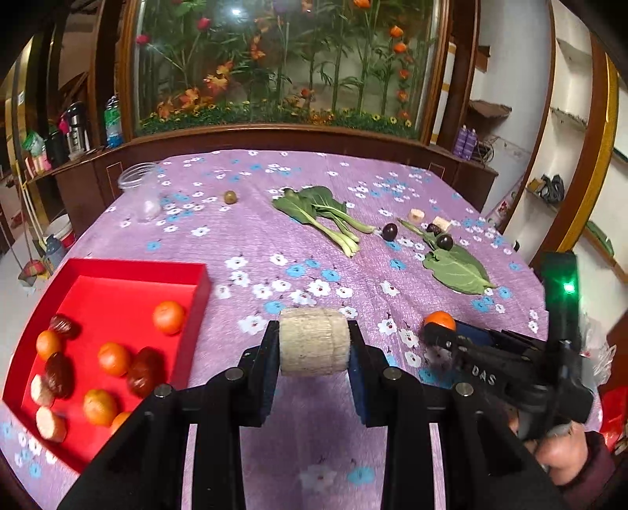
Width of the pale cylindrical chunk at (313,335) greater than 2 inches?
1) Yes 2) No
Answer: 2
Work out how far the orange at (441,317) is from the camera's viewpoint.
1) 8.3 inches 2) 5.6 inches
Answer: 1
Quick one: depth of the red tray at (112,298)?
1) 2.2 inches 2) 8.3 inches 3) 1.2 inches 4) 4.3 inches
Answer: 2
